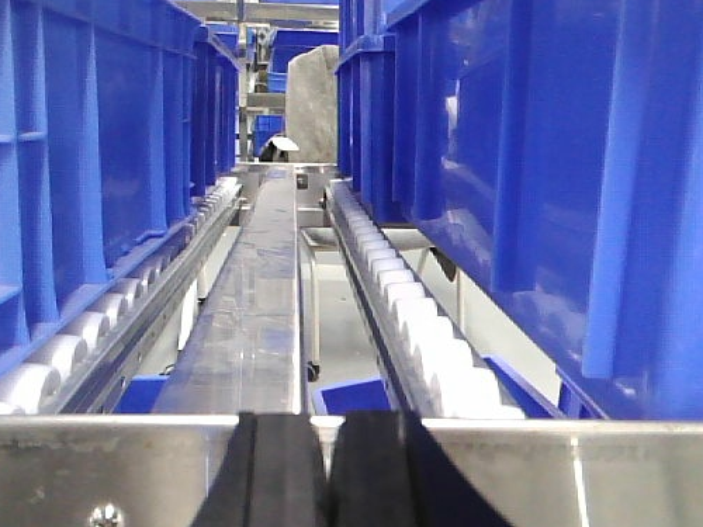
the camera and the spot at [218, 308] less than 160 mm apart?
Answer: nope
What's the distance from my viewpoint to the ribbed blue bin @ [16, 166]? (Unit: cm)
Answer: ~24.3 cm
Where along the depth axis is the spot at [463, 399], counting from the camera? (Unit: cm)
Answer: ~26.5 cm
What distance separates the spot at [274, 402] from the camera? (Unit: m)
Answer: ~0.271 m
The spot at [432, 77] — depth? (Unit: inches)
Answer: ~19.2 in
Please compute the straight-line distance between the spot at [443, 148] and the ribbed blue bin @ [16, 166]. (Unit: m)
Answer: ~0.295 m
